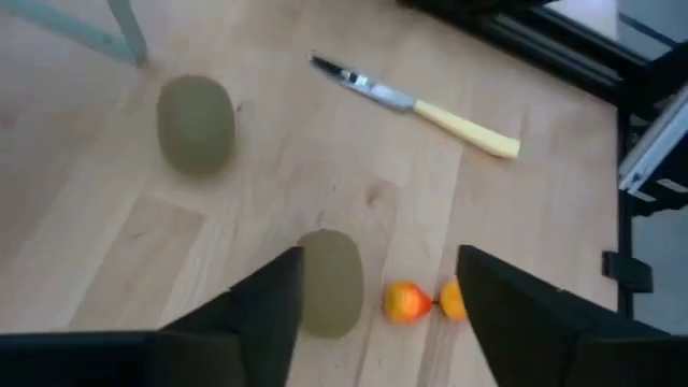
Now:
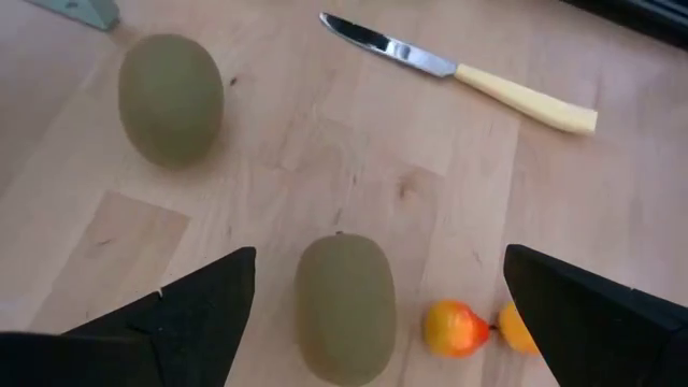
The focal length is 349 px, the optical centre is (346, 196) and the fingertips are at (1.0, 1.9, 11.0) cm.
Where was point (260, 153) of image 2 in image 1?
[261, 165]
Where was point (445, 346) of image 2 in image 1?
[398, 314]
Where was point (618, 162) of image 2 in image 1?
[535, 181]
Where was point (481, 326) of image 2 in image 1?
[426, 301]
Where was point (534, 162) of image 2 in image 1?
[472, 179]
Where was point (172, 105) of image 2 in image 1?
[200, 131]
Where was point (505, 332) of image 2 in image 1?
[443, 305]
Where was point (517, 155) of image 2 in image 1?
[459, 172]
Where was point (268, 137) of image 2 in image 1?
[267, 153]
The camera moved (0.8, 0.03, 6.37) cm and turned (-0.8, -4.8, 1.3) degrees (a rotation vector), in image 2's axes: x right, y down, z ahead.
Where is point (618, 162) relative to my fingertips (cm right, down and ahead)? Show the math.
Match in image 1: (535, 181)
Lens distortion: small
Corrected for the turn = (535, 181) rotated by (0.8, 4.8, -1.3) degrees = (574, 170)
Parallax in x = 574 - 618 = -44 px
Pixels from centre = 574 - 346 = 228 px
Depth = (focal length × move right - pixels from centre × move ahead) / parallax = (349 × 0.8 - 228 × 6.37) / (-44) = (279.2 - 1452.36) / (-44) = -1173.16 / (-44) = 26.7 cm
Right of the camera ≈ 21.1 cm
Down from the camera ≈ -2.6 cm
Offset = (right, down, depth) - fingertips = (21.1, -2.6, 26.7) - (1.0, 1.9, 11.0) = (20.1, -4.5, 15.7) cm
Would closing now pinch that exact spot? no
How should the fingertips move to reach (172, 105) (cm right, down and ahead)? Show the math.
Match in image 1: (200, 131)
Lens distortion: small
Corrected for the turn = (200, 131) rotated by (0.8, 4.8, -1.3) degrees = (232, 131)
Parallax in x = 232 - 172 = 60 px
Pixels from centre = 232 - 346 = -114 px
Depth = (focal length × move right - pixels from centre × move ahead) / parallax = (349 × 0.8 - (-114) × 6.37) / 60 = (279.2 - (-726.18)) / 60 = 1005.38 / 60 = 16.8 cm
Right of the camera = (x - centre x) × depth / focal length = (172 - 346) × 16.8 / 349 = -8.4 cm
Down from the camera = (y - centre y) × depth / focal length = (105 - 196) × 16.8 / 349 = -4.4 cm
Offset = (right, down, depth) - fingertips = (-8.4, -4.4, 16.8) - (1.0, 1.9, 11.0) = (-9.4, -6.3, 5.8) cm
Would closing now pinch that exact spot? no
